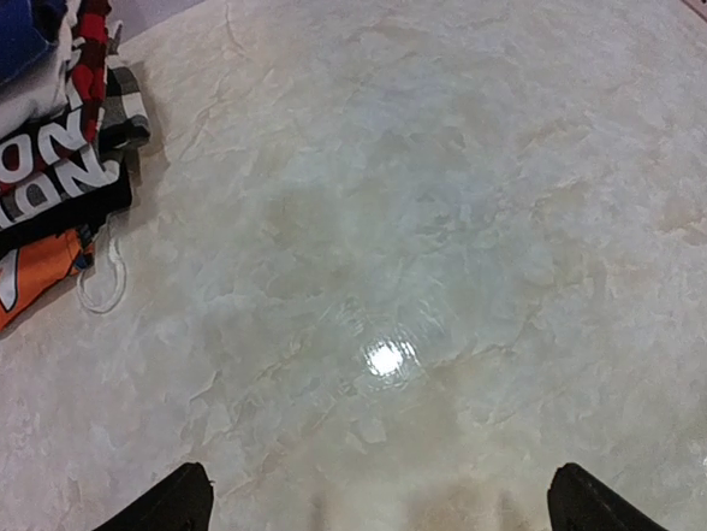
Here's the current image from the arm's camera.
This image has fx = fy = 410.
Query: In a left-to-right scan of the image, is the cloth at (x=29, y=270) met before or after the midpoint?
Result: Before.
Query: Which half of the photo would a careless crop have to discard to lose the plaid at (x=61, y=135), right or left?
Result: Left.
Query: If you pull the cloth at (x=29, y=270) toward the centre of the photo, on which side of it are you, right or left?
Result: Right.
